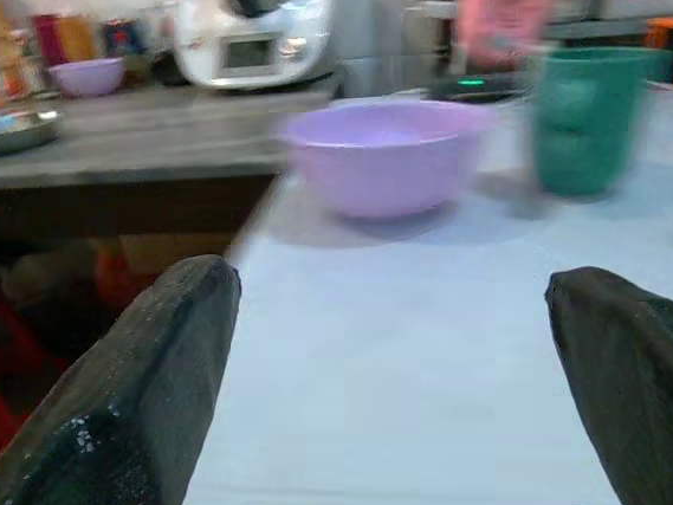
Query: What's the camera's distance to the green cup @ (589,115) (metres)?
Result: ~0.299 m
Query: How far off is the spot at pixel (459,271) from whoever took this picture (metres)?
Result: ~0.270 m
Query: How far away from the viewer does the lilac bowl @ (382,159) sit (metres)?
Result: ~0.277 m
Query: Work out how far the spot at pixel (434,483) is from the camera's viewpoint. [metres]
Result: ~0.153 m
